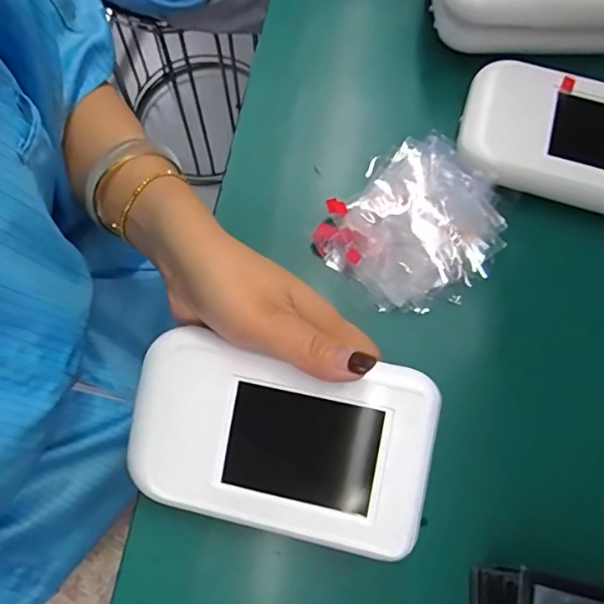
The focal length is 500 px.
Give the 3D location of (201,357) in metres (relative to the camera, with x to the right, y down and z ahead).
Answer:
(-0.052, 0.028, 0.256)

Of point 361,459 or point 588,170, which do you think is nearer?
point 361,459

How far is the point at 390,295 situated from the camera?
32.0 centimetres

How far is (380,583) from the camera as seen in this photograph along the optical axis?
0.33 metres

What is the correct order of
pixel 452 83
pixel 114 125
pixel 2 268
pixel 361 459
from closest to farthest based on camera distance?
pixel 2 268 → pixel 361 459 → pixel 114 125 → pixel 452 83

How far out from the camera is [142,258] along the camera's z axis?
0.43 meters

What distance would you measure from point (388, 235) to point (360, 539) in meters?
0.18

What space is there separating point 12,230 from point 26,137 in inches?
1.78

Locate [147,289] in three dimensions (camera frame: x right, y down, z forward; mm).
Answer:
(-128, -11, 409)

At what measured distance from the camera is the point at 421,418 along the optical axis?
9.67 inches

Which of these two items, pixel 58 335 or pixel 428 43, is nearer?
pixel 58 335

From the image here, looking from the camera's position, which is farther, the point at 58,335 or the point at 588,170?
the point at 588,170

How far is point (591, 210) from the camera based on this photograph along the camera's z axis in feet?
1.11

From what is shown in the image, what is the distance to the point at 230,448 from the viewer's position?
258 mm

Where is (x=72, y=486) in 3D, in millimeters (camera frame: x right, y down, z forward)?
(-166, 133, 359)

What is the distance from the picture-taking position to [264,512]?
254 millimetres

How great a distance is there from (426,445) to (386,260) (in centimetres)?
12.5

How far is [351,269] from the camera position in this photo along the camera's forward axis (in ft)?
1.07

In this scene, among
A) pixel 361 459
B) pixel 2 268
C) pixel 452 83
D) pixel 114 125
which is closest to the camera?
pixel 2 268

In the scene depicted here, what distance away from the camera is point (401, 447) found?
248mm

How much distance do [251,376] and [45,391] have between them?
106mm

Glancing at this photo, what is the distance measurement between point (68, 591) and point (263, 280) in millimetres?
318

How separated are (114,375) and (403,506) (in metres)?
0.23
